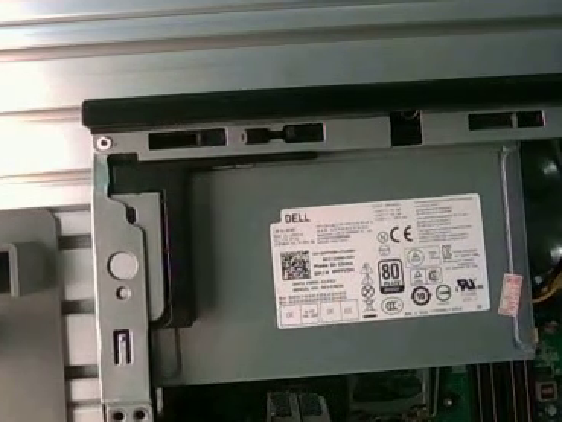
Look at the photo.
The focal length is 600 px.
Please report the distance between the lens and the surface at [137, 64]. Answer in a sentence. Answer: The depth of the surface at [137, 64] is 372 mm.
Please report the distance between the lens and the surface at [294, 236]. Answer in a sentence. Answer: The depth of the surface at [294, 236] is 216 mm.
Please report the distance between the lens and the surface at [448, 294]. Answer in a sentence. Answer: The depth of the surface at [448, 294] is 220 mm.
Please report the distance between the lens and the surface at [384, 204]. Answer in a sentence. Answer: The depth of the surface at [384, 204] is 219 mm.
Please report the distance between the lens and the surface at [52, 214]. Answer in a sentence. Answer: The depth of the surface at [52, 214] is 364 mm.
